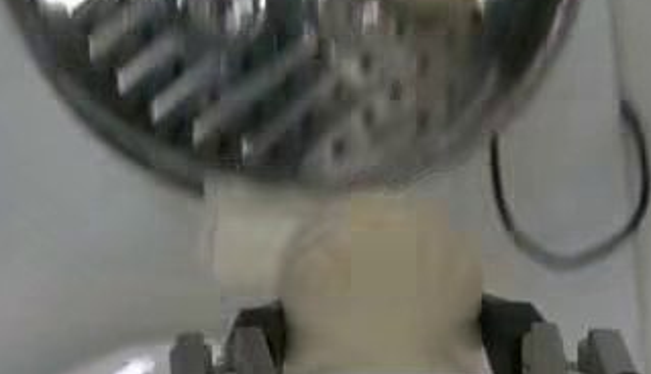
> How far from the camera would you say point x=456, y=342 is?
8.6 inches
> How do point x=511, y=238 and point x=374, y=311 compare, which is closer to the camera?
Point x=374, y=311
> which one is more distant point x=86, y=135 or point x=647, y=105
Point x=647, y=105
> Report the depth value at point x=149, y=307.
19.2 inches
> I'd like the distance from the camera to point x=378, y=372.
8.3 inches
